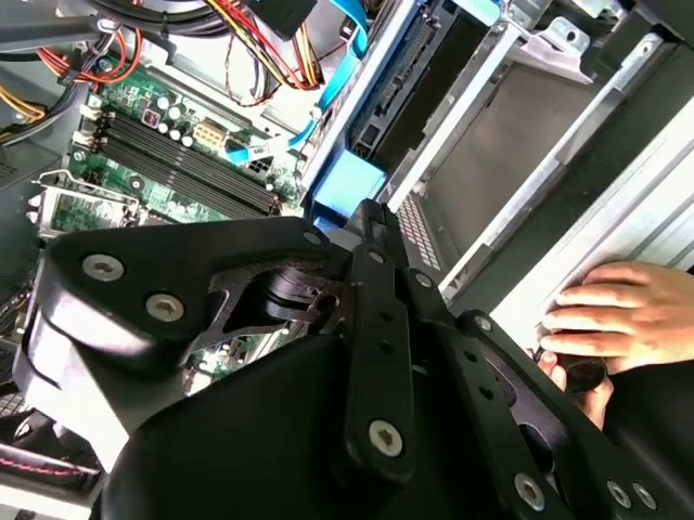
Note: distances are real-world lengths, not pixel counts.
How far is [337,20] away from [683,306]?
37.3 centimetres

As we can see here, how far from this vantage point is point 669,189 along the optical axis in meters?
0.359

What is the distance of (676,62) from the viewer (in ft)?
0.484

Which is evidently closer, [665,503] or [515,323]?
[665,503]

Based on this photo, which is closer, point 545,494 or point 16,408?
point 545,494

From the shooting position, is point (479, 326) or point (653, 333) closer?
point (479, 326)

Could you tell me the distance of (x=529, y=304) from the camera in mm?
418

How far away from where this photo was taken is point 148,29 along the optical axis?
0.239 metres

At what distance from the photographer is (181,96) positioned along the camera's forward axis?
0.988ft

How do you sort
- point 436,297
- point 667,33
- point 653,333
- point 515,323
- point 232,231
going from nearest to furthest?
1. point 232,231
2. point 436,297
3. point 667,33
4. point 653,333
5. point 515,323

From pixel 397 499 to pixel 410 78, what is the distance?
150 mm

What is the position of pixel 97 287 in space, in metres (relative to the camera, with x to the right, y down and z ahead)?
(-0.040, 0.005, 0.068)

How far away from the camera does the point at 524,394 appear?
0.338 feet

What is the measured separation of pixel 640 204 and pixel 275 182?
0.309 metres

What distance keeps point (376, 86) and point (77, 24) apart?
190 millimetres

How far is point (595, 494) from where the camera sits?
0.078 m

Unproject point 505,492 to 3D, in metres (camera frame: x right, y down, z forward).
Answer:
(0.024, 0.035, 0.064)

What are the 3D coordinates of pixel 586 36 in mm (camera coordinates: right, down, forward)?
(88, -81, 155)

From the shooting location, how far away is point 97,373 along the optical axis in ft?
0.218

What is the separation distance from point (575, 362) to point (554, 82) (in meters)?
0.278

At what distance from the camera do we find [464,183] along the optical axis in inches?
11.24

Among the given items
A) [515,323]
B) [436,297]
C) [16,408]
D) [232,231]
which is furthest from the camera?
[515,323]

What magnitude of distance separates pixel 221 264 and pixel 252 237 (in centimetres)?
1.5
